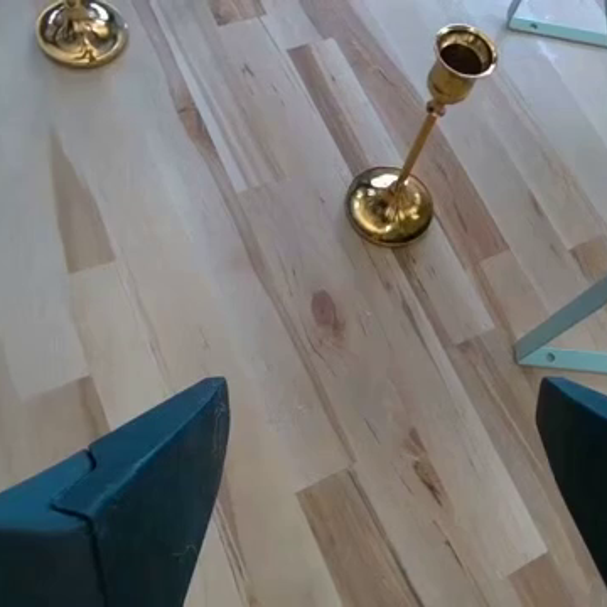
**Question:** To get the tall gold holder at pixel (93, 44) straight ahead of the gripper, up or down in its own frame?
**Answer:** Up

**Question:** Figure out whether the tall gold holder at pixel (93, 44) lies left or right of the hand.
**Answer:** Left

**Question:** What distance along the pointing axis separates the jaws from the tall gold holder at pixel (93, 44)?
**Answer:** Approx. 36.5 cm

